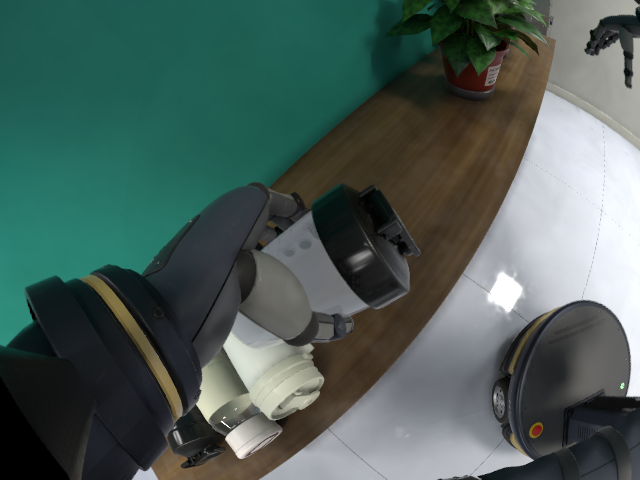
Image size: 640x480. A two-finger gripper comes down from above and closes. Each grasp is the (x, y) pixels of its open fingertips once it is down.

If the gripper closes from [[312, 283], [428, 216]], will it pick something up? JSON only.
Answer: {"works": true}

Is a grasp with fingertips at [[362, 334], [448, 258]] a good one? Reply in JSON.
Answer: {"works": false, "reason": "slips"}

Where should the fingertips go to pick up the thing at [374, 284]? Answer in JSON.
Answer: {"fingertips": [[319, 272], [414, 214]]}

